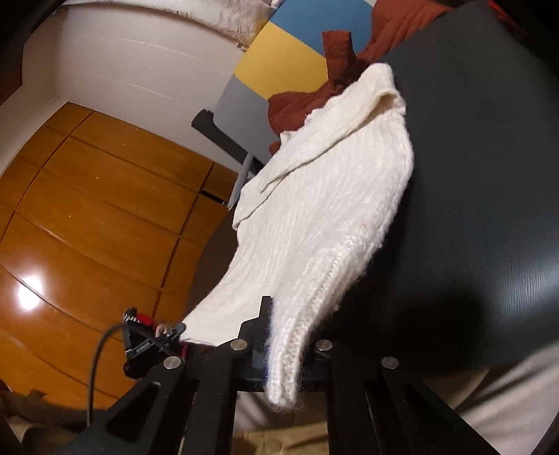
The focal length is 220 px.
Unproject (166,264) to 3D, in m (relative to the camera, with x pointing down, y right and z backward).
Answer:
(0.126, -0.683, -1.186)

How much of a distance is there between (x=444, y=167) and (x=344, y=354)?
0.180 m

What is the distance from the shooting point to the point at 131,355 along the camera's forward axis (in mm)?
295

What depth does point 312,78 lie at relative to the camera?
2.476 feet

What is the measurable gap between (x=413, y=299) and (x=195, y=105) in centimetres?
163.3

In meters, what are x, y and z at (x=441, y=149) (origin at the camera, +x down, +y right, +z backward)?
(-0.090, 0.157, -0.147)

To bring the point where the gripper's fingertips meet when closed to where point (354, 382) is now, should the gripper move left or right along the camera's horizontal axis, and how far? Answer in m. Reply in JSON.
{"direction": "right", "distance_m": 0.026}

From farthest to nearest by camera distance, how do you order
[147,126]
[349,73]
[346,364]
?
[147,126] → [349,73] → [346,364]

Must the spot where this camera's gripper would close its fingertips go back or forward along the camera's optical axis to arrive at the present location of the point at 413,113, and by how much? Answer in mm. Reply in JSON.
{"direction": "forward", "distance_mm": 59}

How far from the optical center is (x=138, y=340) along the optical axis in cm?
31.8

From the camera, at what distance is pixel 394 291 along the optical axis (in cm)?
15.5

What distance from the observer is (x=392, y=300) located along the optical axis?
15.4 cm

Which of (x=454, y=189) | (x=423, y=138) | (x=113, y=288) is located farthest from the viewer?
(x=113, y=288)

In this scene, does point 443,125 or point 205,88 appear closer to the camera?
point 443,125

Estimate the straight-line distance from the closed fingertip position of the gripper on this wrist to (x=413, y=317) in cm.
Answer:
10.3

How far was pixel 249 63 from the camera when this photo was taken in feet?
2.568

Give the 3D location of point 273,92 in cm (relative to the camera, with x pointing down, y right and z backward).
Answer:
(-74.4, -2.1, -86.9)

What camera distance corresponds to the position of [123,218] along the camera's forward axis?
1.096 m

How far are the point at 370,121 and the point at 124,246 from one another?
1342 mm

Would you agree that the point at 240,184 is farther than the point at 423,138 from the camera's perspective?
Yes

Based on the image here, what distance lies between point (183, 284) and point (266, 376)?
128.3 cm

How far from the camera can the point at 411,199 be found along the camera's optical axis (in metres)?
0.169

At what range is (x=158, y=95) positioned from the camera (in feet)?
3.619

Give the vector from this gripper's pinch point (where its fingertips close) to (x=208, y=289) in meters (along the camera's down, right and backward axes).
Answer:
(0.123, -0.243, -0.577)

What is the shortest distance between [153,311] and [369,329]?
1.228 m

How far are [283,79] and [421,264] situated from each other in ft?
3.403

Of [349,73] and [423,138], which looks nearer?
[423,138]
